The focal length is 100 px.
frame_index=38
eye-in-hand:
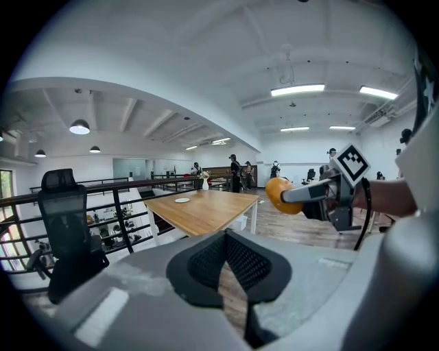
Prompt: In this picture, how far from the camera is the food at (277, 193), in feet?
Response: The depth is 0.6 feet.

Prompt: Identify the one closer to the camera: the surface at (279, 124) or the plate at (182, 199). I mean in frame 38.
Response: Should be the plate at (182, 199).

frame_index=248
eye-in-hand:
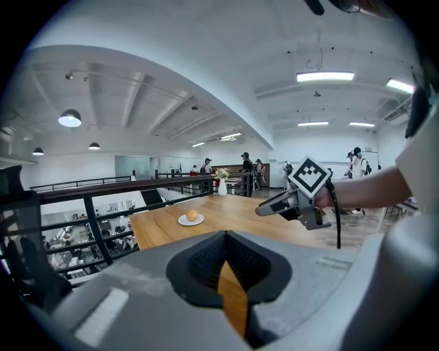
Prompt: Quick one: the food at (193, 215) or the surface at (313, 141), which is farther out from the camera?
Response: I'd go with the surface at (313, 141).

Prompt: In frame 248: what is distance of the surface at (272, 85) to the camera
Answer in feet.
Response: 7.0 feet or so.

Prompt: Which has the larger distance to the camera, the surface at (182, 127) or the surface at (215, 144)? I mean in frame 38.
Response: The surface at (215, 144), I'd say.

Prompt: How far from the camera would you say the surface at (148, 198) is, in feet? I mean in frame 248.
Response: 14.5 feet from the camera.

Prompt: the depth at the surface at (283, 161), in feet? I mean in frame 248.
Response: About 14.6 feet from the camera.

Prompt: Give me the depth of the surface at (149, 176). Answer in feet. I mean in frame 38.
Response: I'd estimate 18.2 feet.

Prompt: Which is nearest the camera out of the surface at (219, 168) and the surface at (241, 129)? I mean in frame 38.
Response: The surface at (241, 129) is the nearer one.

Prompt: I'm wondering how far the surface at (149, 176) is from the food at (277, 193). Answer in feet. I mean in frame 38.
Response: My estimate is 22.8 feet.

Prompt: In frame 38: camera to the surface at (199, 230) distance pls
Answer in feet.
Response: Its depth is about 1.7 feet.

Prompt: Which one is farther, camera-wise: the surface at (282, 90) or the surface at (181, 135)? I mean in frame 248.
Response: The surface at (181, 135) lies farther out.

